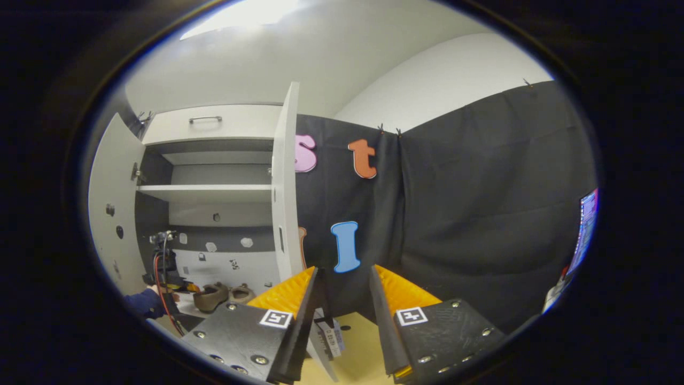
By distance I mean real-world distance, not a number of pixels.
From the spot at pixel (467,110) to the spot at pixel (397,241) it is one hundred two centimetres.
Of the spot at pixel (397,241) and the spot at pixel (293,136), the one in front from the camera's view is the spot at pixel (293,136).
The z-distance from the camera to the spot at pixel (404,312) is six centimetres.
Looking at the spot at pixel (208,137) and the spot at pixel (398,215), what sits nearer the lens is the spot at pixel (208,137).
The real-world distance between the spot at pixel (293,136) and the spot at pixel (404,312) is approximately twenty-three centimetres.
